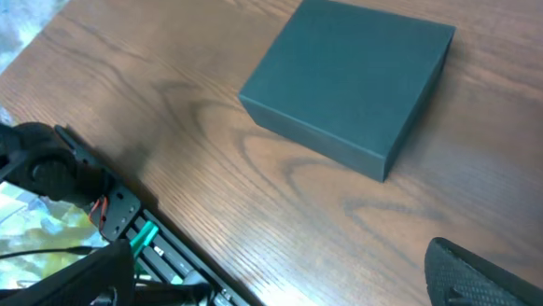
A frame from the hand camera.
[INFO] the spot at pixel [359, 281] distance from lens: 342 mm
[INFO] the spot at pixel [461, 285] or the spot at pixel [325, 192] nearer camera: the spot at pixel [461, 285]
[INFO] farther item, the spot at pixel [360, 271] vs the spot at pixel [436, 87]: the spot at pixel [436, 87]
